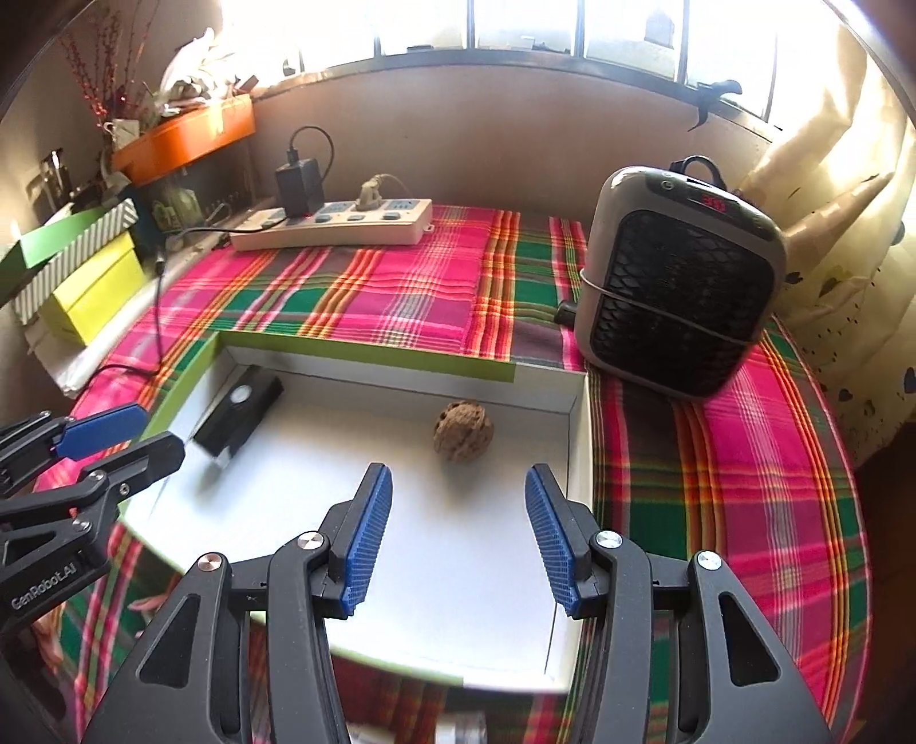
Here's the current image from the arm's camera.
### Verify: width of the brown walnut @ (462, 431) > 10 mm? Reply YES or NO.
YES

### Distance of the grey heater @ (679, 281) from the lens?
149 mm

